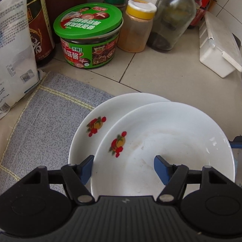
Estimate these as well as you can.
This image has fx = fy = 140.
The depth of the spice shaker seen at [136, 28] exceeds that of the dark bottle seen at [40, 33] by 47 mm.
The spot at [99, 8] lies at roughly 165 mm from the camera.
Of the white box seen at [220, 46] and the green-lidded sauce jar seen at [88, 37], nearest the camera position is the green-lidded sauce jar.
